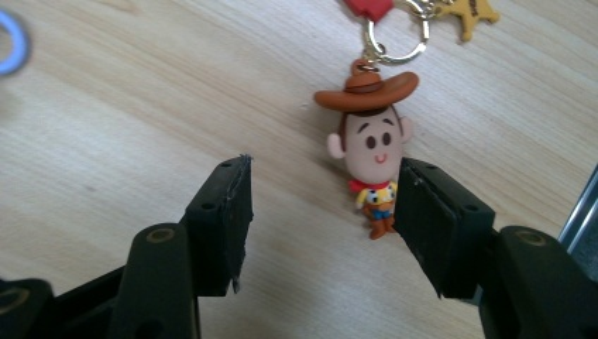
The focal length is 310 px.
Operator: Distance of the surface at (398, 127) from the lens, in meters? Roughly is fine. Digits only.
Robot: 0.13
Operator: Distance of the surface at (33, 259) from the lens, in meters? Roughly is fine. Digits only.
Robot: 0.14
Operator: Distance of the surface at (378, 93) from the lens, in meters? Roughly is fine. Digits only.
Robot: 0.12
